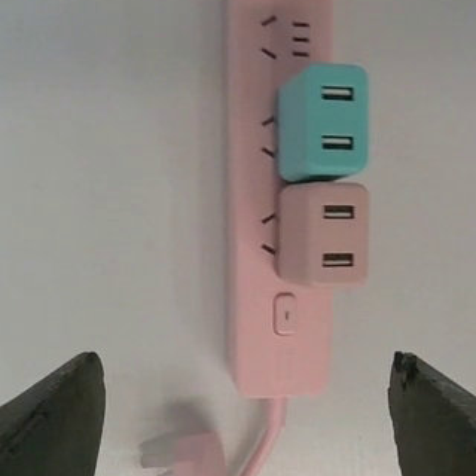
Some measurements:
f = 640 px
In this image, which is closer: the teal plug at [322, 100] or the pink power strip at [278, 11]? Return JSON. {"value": "teal plug"}
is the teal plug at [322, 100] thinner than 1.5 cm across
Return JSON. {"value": false}
